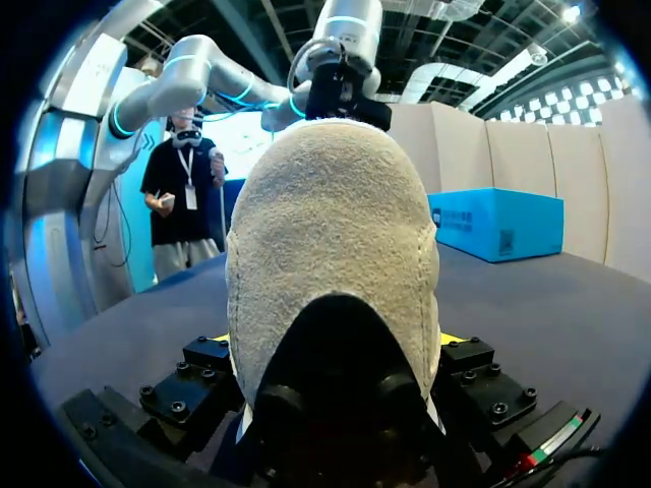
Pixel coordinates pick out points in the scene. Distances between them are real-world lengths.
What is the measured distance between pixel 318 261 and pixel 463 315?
182 millimetres

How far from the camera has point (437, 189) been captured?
1.674 meters

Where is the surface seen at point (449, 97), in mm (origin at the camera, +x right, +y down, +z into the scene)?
(2690, -3771, 3755)

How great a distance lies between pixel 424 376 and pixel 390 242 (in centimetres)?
4.9

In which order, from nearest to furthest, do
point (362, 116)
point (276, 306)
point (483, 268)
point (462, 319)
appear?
1. point (276, 306)
2. point (462, 319)
3. point (362, 116)
4. point (483, 268)

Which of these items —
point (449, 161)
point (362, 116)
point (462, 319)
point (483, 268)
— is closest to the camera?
point (462, 319)

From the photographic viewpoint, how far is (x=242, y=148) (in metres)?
1.577

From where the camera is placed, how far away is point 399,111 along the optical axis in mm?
1622

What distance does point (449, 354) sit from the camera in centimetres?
7.2

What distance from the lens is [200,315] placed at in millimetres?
197

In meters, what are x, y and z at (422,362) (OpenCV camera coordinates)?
(0.028, 0.038, 0.062)

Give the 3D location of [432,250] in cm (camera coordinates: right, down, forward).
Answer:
(3.3, 0.0, 7.1)

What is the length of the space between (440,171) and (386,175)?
1.878 m

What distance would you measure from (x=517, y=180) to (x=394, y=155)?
8.138 feet

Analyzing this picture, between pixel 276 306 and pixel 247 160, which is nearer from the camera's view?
pixel 276 306

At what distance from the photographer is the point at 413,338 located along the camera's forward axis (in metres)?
0.061

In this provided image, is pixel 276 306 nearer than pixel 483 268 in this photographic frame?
Yes

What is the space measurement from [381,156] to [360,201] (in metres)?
0.019

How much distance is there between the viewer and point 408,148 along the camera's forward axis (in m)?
1.680

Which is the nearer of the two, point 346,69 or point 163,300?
point 346,69

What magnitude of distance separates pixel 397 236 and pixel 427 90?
5709 millimetres

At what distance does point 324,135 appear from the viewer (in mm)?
66

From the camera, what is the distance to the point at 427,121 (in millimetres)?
1556
